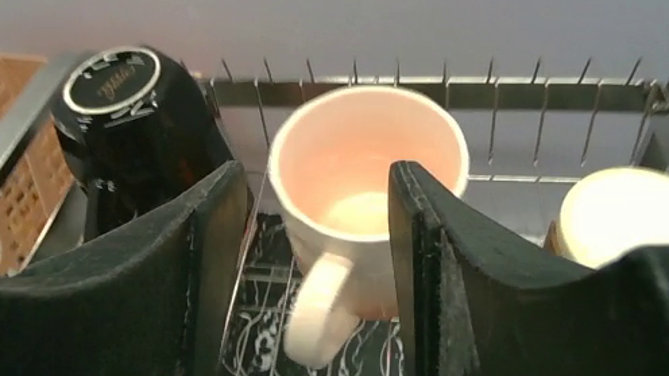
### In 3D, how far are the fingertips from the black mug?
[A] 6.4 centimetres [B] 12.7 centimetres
[B] 12.7 centimetres

